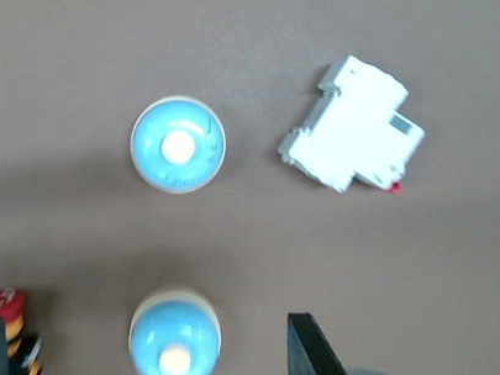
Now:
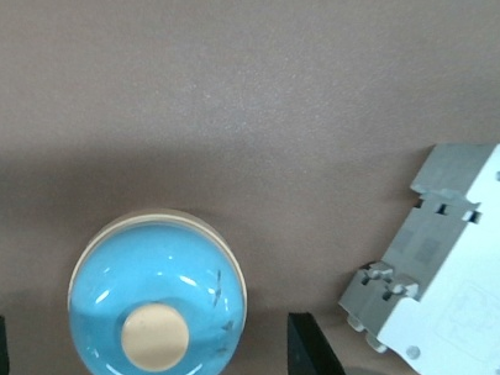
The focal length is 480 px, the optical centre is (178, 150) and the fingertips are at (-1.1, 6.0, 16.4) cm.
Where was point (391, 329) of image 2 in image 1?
[295, 148]
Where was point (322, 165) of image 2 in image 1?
[269, 74]
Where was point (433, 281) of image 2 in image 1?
[317, 125]
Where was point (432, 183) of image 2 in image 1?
[326, 81]
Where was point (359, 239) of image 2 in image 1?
[289, 115]
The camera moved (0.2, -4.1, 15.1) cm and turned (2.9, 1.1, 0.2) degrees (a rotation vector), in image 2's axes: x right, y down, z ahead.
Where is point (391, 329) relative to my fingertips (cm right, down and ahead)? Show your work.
In image 1: (295, 148)
Lens distortion: small
With the camera's turn undone = (295, 148) rotated by (-2.9, -1.1, -0.2) degrees = (285, 172)
Parallax in y = 172 − 329 = -157 px
Pixels from centre = 172 − 150 = 22 px
Depth = (focal length × move down − pixels from centre × move ahead) / parallax = (480 × (-4.1) − 22 × 15.1) / (-157) = (-1968 − 332.2) / (-157) = -2300.2 / (-157) = 14.7 cm
Right of the camera = (x − centre x) × depth / focal length = (391 − 178) × 14.7 / 480 = 6.5 cm
Down from the camera = (y − centre y) × depth / focal length = (329 − 150) × 14.7 / 480 = 5.5 cm
Offset = (right, down, depth) − fingertips = (6.5, 5.5, 14.7) − (-1.1, 6.0, 16.4) = (7.6, -0.5, -1.7) cm
Between the fingers? no
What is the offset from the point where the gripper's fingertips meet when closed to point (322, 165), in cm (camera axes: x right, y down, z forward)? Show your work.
In image 1: (269, 74)
Lens distortion: small
With the camera's turn undone = (269, 74) rotated by (-2.9, -1.1, -0.2) degrees = (259, 99)
Parallax in y = 99 − 165 = -66 px
Pixels from centre = 99 − 150 = -51 px
Depth = (focal length × move down − pixels from centre × move ahead) / parallax = (480 × (-4.1) − (-51) × 15.1) / (-66) = (-1968 − (-770.1)) / (-66) = -1197.9 / (-66) = 18.2 cm
Right of the camera = (x − centre x) × depth / focal length = (322 − 178) × 18.2 / 480 = 5.5 cm
Down from the camera = (y − centre y) × depth / focal length = (165 − 150) × 18.2 / 480 = 0.6 cm
Offset = (right, down, depth) − fingertips = (5.5, 0.6, 18.2) − (-1.1, 6.0, 16.4) = (6.6, -5.4, 1.8) cm
Between the fingers? no
